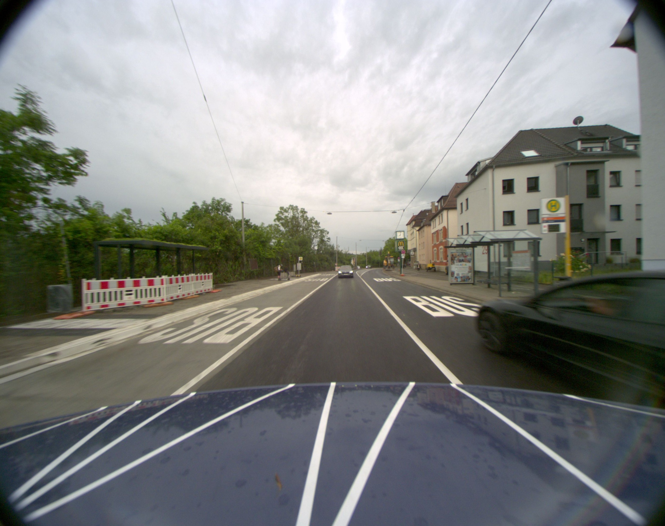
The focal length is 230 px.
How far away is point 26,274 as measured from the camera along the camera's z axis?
7390 millimetres

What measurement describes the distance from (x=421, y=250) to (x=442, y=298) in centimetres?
5229

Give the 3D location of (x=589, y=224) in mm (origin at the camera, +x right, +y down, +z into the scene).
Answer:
(21084, -3419, 19231)

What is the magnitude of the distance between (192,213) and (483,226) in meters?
35.9

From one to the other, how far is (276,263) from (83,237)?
77.1 feet

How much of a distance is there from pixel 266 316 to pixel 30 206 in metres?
10.0

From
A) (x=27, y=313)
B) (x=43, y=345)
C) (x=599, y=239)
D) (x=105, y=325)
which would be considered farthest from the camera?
(x=599, y=239)

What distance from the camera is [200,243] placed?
17.9 metres

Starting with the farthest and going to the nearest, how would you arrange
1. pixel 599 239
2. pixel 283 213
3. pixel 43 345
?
pixel 283 213 > pixel 599 239 > pixel 43 345

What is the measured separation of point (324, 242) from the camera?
58797 millimetres

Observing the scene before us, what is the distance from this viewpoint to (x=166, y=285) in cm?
912

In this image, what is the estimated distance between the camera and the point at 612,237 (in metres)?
19.6

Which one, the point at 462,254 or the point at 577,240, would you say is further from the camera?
the point at 577,240

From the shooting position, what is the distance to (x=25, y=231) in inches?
330

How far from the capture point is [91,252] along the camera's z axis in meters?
9.73

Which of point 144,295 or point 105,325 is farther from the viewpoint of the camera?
point 144,295

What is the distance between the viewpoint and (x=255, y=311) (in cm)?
859

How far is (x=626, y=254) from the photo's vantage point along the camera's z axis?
1956cm

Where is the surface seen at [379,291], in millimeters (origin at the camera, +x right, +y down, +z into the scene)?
(2701, 1532, 13882)

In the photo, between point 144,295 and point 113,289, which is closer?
point 113,289

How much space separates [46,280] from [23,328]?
2603 millimetres

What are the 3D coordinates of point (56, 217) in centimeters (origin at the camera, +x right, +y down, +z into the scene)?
(-1118, -193, 942)

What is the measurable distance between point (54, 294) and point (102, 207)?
785 centimetres
